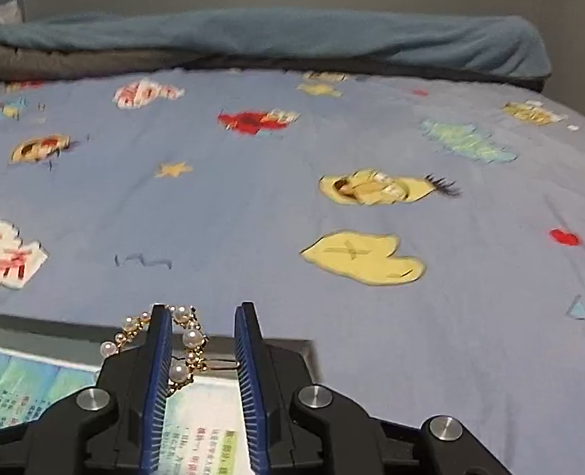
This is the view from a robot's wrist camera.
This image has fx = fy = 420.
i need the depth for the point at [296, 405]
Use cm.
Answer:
about 7.6cm
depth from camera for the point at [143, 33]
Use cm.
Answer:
about 93.8cm
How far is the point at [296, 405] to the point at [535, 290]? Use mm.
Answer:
about 309mm
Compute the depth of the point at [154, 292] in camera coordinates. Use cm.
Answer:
about 30.4cm
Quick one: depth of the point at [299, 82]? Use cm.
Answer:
about 87.7cm
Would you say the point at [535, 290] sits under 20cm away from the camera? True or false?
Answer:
false
